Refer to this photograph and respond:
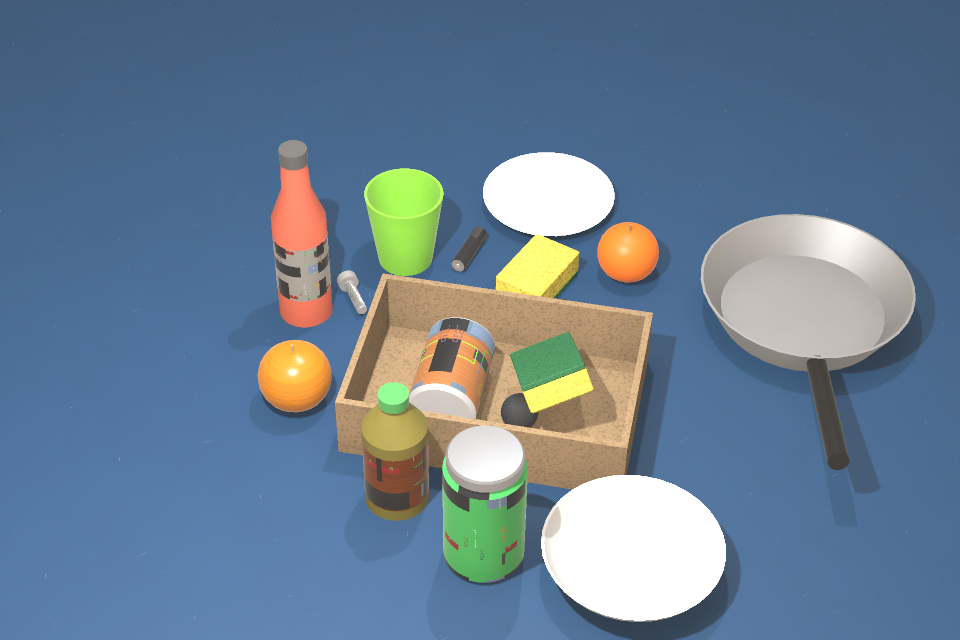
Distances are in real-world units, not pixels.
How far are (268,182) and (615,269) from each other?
46.1 cm

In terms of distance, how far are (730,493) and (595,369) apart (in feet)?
0.714

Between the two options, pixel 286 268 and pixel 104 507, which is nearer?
pixel 104 507

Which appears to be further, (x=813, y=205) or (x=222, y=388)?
(x=813, y=205)

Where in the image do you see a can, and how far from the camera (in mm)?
(453,368), 1748 mm

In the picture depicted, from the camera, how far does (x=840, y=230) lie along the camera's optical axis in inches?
77.62

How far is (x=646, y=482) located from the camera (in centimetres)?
169.3

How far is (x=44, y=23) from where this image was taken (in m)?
2.332

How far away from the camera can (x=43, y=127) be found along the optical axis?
2.162m

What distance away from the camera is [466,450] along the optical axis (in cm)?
156.8

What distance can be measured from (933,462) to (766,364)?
0.213 metres

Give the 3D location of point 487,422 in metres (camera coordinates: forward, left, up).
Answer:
(1.696, -0.008, -0.103)

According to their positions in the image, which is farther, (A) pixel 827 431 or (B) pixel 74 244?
(B) pixel 74 244

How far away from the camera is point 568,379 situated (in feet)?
5.620

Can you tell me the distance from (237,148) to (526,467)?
0.748 metres

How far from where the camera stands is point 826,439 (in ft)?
5.563

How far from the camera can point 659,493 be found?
169.2cm

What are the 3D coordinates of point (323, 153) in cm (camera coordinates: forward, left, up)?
(212.9, 19.8, 21.1)
